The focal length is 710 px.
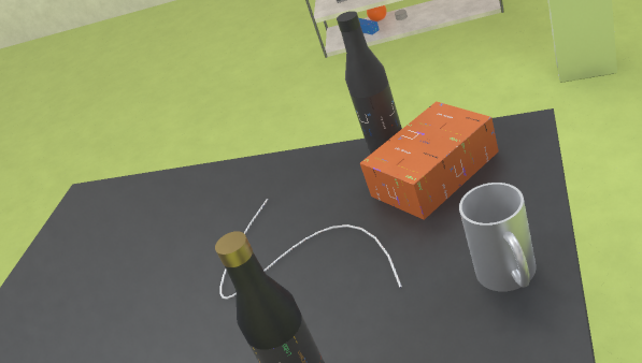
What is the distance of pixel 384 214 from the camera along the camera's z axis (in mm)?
991

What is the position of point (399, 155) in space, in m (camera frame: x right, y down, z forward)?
(0.109, -0.036, 0.980)

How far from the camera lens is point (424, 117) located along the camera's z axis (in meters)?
1.035

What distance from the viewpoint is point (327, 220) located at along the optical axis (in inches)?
40.13

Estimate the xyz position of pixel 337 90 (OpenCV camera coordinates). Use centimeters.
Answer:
(5.9, -32.9, 257.6)

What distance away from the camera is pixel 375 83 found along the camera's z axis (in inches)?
40.03

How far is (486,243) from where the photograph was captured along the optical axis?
0.775m

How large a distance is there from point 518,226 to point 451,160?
208 mm

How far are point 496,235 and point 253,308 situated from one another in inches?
10.75

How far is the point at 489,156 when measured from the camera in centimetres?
101.0

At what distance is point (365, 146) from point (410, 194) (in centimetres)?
21.5

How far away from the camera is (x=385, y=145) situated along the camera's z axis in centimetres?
100.9

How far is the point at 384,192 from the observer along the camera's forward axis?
0.993 metres

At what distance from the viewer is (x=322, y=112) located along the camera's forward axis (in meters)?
2.487

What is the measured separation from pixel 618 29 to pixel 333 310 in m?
1.871

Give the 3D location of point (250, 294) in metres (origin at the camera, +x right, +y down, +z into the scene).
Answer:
(-0.066, 0.106, 0.678)
